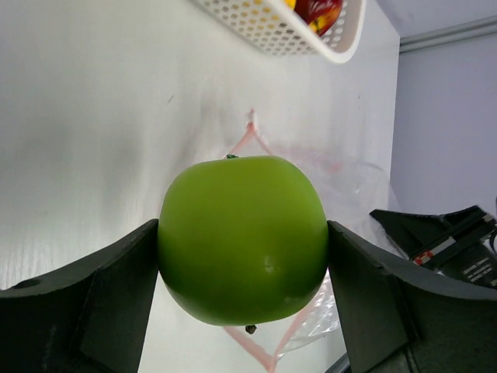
The apple near (x=242, y=237) has a width of 68 mm.
